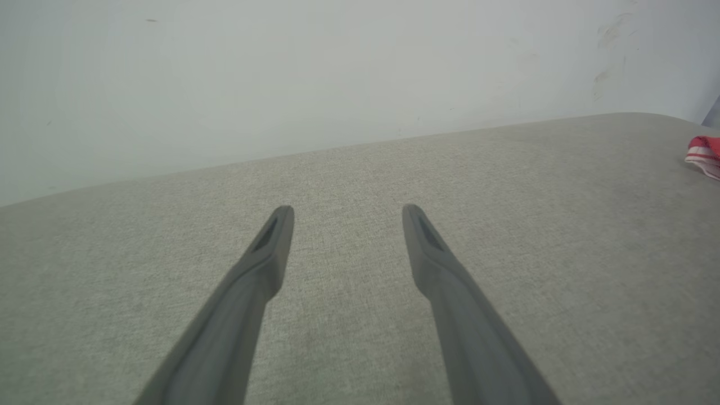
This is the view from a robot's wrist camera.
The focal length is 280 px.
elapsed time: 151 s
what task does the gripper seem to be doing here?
can't tell, the gripper is open and holding nothing

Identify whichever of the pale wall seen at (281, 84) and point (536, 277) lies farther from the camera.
The pale wall seen at (281, 84)

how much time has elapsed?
151 s

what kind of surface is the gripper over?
a plain grey, fabric-like surface

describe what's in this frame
Two grey gripper fingers reach over a mostly bare grey surface with a pale wall behind it and a bit of red and white cloth at the right edge.

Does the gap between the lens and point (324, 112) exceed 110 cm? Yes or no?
No

